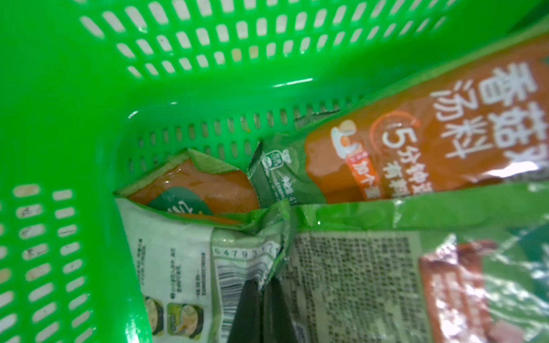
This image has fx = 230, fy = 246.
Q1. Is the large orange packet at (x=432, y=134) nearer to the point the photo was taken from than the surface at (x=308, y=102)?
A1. Yes.

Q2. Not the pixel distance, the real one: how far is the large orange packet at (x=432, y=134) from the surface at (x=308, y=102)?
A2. 0.054 m.

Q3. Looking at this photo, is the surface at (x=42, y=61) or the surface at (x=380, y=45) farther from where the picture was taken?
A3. The surface at (x=380, y=45).

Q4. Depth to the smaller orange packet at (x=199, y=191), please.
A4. 0.108 m.

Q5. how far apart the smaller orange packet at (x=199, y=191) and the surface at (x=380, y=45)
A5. 0.102 m.

